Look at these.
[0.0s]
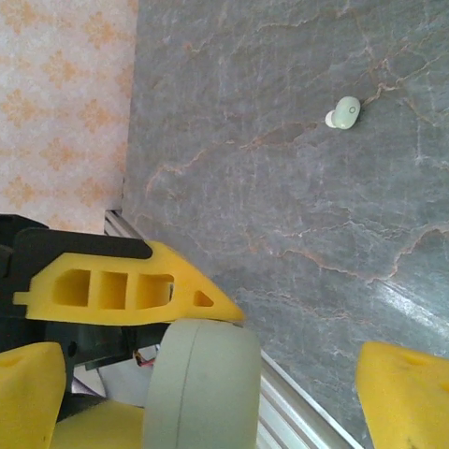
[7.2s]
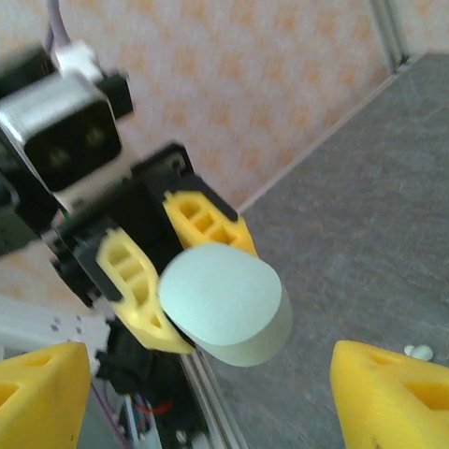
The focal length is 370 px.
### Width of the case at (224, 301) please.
about 4.0 cm

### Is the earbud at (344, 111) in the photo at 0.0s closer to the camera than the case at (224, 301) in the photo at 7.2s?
no

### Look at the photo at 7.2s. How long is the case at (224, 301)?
about 5.9 cm

